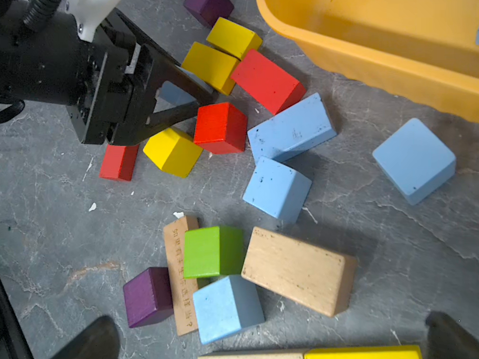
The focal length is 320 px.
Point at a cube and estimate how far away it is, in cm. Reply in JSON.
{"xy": [414, 158], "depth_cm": 16.5}
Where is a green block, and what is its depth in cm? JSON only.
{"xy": [212, 257], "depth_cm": 20.5}
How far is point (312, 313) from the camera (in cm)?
19.6
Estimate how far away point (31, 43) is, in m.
0.18
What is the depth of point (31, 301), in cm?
32.6
